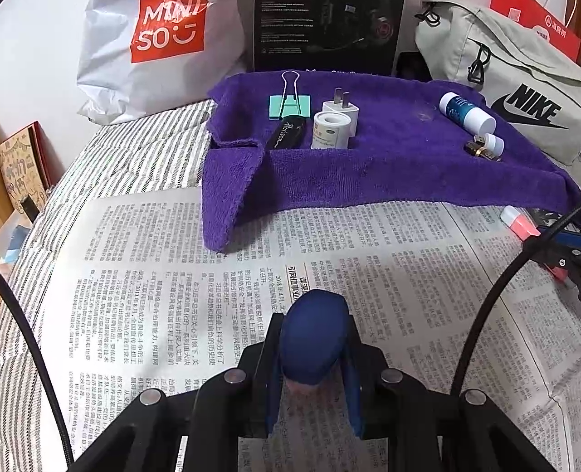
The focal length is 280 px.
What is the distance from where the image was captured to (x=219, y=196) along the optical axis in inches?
5.77

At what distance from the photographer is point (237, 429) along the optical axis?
0.06m

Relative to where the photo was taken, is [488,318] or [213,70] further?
[213,70]

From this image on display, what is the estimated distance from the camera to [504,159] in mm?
240

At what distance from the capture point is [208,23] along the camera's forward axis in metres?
0.23

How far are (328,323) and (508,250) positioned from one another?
0.16 m

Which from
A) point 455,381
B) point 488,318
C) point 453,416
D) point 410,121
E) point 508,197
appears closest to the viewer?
point 453,416

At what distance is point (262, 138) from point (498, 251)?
0.21m

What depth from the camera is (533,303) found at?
12.4 centimetres

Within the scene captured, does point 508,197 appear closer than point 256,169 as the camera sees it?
No

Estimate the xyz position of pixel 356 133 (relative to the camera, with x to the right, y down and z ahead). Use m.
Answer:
(0.061, -0.097, 0.246)

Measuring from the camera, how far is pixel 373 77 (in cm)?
30.1

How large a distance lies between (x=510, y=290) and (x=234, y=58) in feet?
1.30

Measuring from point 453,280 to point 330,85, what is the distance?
0.27m

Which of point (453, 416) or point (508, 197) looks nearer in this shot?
point (453, 416)

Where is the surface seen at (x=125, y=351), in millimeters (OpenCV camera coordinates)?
(-83, 55, 112)

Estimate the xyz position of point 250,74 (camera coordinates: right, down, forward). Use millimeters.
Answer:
(-51, -193, 291)

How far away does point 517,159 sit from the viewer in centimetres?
23.5

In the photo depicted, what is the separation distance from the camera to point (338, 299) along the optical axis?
0.10m

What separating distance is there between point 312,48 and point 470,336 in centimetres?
38.7

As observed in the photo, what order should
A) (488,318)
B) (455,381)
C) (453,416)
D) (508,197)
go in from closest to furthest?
(453,416), (455,381), (488,318), (508,197)

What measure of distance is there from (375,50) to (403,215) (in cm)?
30.8

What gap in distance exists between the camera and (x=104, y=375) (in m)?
0.10
